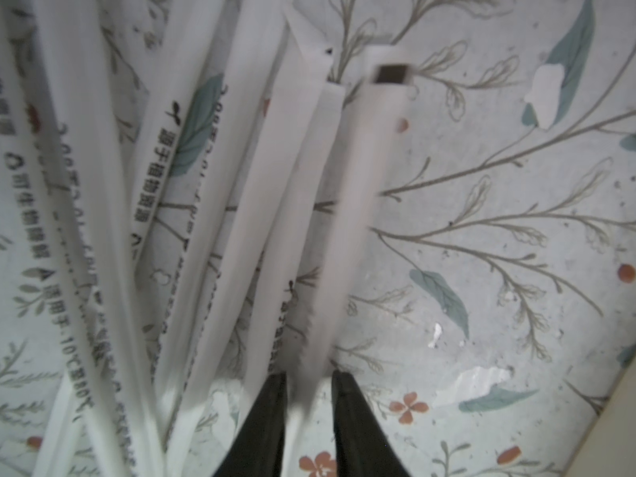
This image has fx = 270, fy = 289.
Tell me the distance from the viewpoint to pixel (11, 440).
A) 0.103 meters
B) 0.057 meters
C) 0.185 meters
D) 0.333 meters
A
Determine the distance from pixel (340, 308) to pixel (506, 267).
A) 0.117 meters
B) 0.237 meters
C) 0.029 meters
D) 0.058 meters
D
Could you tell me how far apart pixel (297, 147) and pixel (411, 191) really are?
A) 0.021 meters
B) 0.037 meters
B
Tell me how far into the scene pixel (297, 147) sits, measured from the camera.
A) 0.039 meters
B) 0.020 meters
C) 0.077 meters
C
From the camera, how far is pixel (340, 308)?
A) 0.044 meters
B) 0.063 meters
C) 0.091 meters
C
